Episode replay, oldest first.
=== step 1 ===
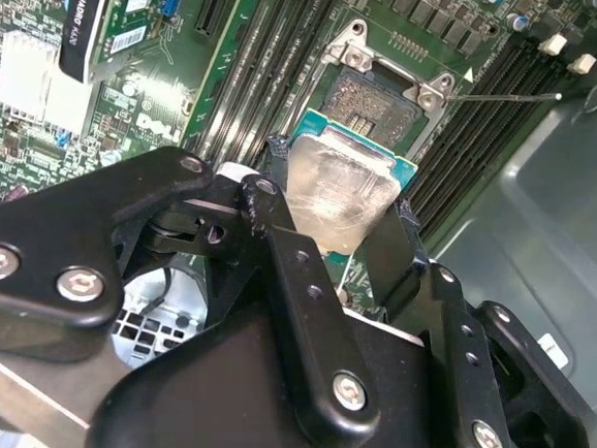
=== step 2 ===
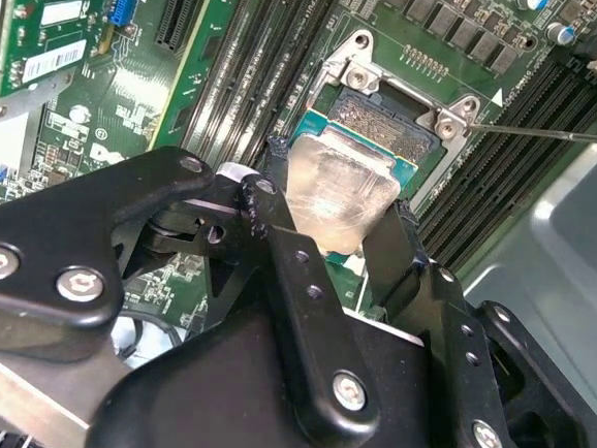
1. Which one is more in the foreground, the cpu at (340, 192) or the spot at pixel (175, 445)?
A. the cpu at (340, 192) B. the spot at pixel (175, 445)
B. the spot at pixel (175, 445)
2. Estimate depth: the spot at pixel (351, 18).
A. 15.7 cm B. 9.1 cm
A. 15.7 cm
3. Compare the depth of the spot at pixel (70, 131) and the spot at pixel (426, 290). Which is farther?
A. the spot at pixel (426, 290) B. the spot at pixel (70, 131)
B. the spot at pixel (70, 131)
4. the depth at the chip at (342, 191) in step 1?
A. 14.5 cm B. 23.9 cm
A. 14.5 cm
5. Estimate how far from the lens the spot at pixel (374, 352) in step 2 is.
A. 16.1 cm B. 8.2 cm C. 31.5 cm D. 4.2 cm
B. 8.2 cm
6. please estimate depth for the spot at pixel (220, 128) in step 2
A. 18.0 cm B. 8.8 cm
A. 18.0 cm
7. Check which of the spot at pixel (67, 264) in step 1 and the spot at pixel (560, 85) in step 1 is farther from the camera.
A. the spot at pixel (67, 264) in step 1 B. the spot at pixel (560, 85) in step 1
B. the spot at pixel (560, 85) in step 1
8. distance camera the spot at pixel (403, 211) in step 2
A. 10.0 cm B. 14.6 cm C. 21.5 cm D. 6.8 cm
B. 14.6 cm
